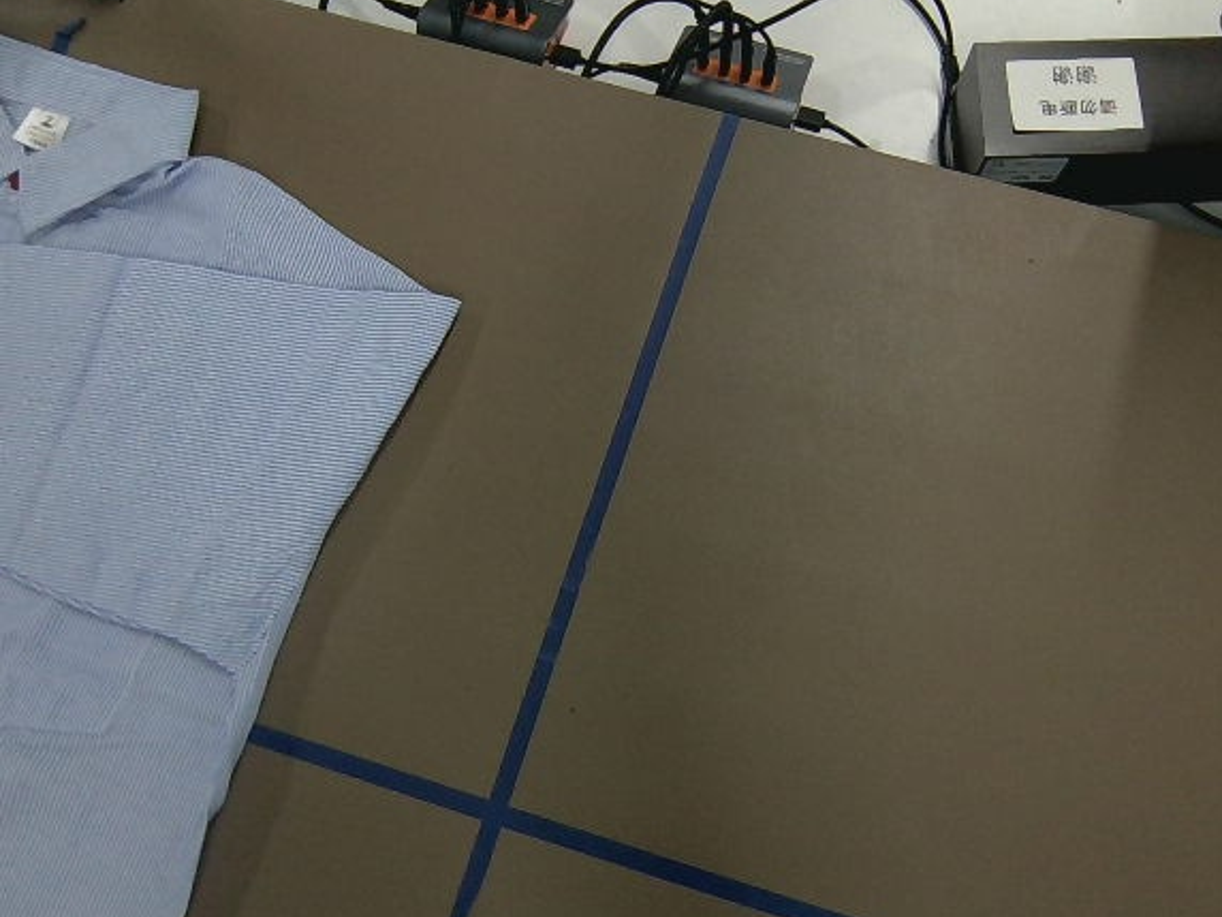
The distance between the camera and the small white label near (1090,92) comes out to 60.9 cm.
Lengthwise, the small white label near (1090,92) comes in at around 8.0 cm.
The photo places the shirt near (210,358) at a depth of 54.2 cm.
